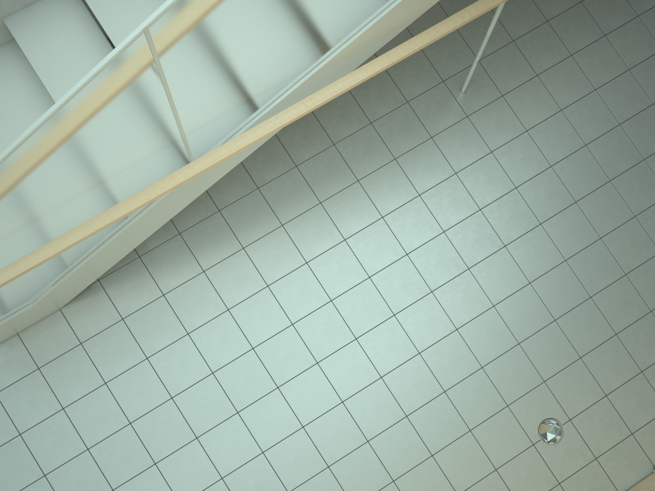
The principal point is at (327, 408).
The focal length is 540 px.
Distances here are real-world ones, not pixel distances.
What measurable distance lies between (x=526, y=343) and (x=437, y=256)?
888 millimetres

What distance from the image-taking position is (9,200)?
8.44ft

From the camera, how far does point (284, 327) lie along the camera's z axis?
12.4 feet

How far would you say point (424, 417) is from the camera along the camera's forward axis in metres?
3.78

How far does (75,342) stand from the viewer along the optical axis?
370 centimetres

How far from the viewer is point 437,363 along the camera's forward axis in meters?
3.82

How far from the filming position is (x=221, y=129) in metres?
3.01

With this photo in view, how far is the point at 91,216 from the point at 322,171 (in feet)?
5.52

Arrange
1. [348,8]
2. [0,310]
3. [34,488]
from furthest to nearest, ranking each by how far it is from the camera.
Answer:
[34,488], [0,310], [348,8]

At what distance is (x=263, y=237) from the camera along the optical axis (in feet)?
12.6

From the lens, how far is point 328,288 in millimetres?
3832

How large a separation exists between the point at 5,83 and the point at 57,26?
50 cm

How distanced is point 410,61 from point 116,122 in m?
2.54

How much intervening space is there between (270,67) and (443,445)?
2490mm

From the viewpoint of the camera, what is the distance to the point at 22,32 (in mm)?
3391

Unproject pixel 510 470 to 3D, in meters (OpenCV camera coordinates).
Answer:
(1.27, 0.43, 3.77)

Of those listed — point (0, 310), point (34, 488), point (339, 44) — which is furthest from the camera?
point (34, 488)

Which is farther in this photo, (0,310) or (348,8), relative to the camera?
(0,310)

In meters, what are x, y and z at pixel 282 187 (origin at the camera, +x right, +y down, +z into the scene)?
(-0.32, -1.58, 3.89)

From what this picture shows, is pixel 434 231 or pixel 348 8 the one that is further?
pixel 434 231

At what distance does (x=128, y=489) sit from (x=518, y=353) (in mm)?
2845

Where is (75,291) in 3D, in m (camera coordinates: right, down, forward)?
(-1.68, -0.78, 3.63)

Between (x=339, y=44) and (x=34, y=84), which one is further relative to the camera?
(x=34, y=84)
